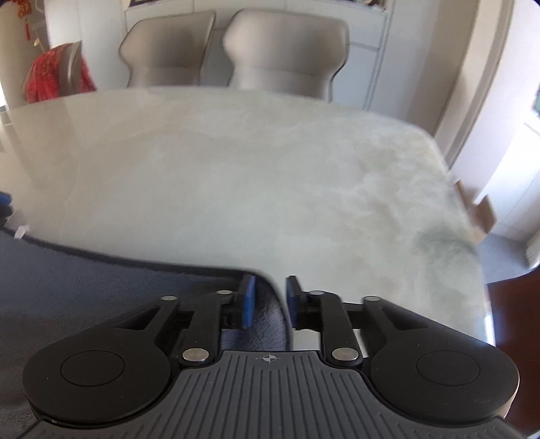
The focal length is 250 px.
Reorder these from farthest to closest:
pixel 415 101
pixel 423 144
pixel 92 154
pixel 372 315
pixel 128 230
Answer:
pixel 415 101 → pixel 423 144 → pixel 92 154 → pixel 128 230 → pixel 372 315

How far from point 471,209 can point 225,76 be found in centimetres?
122.3

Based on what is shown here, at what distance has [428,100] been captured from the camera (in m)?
0.906

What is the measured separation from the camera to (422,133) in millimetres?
362

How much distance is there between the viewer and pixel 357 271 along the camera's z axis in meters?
0.192

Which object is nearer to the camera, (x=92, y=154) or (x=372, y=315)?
(x=372, y=315)

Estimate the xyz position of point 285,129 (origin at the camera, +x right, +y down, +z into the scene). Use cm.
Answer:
(1.9, -12.4, 32.1)

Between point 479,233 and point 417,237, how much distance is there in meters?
0.986

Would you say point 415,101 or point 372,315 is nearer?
point 372,315

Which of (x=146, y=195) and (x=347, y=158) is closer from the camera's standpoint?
(x=146, y=195)

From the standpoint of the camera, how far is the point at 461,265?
0.198 m

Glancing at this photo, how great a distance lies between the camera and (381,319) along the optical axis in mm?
73

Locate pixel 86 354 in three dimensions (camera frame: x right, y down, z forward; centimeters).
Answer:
(-4.9, 3.5, 4.7)

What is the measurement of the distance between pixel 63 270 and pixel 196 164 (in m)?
0.177

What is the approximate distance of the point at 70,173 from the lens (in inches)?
9.90

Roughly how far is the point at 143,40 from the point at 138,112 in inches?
30.87

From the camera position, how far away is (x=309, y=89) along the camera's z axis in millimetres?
834

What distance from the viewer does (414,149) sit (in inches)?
12.65

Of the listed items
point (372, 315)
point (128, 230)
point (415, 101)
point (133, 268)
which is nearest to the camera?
point (372, 315)

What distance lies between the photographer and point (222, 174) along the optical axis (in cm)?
25.6

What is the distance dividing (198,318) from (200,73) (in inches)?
39.29

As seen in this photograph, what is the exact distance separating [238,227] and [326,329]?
0.152 metres

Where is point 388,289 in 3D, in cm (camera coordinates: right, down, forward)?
(9.5, 5.3, 18.2)
